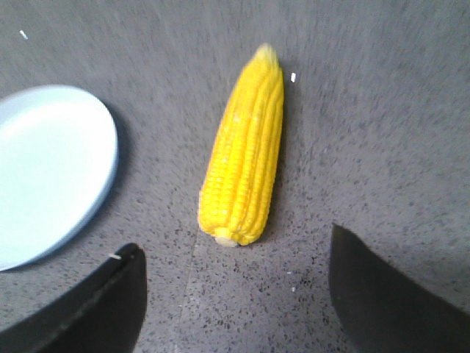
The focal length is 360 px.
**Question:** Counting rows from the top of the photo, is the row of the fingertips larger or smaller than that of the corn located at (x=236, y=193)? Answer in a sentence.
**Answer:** The row number is larger for the fingertips.

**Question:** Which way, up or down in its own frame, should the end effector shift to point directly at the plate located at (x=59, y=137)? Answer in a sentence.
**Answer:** Move down.

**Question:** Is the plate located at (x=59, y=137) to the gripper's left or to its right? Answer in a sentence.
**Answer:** That's left.

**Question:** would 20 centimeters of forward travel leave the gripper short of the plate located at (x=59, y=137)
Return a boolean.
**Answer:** True

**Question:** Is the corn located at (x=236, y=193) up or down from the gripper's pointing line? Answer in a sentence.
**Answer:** Go down.

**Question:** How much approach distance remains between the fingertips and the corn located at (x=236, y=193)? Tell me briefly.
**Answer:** Something like 12.0 centimeters.

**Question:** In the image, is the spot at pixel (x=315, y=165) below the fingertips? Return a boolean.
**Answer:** False.

